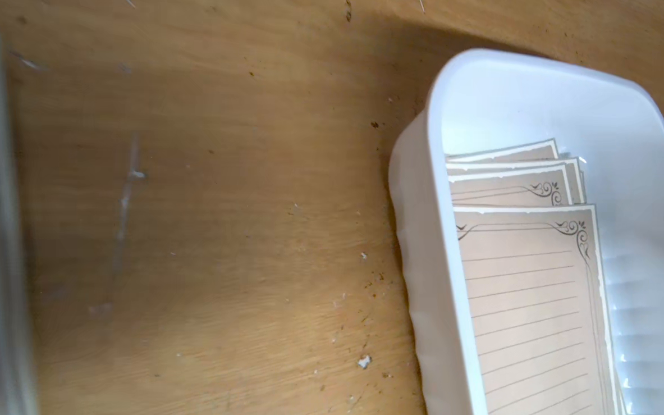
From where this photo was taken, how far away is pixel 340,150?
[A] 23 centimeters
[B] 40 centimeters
[A]
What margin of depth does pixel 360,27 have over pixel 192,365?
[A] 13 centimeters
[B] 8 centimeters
[B]
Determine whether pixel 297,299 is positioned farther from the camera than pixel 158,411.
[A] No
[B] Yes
[B]
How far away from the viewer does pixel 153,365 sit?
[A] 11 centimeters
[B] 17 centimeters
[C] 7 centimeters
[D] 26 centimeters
[B]
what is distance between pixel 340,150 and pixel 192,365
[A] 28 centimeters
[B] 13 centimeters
[B]
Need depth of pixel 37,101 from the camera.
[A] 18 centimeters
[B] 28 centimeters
[A]
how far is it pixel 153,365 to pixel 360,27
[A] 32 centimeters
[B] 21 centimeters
[B]
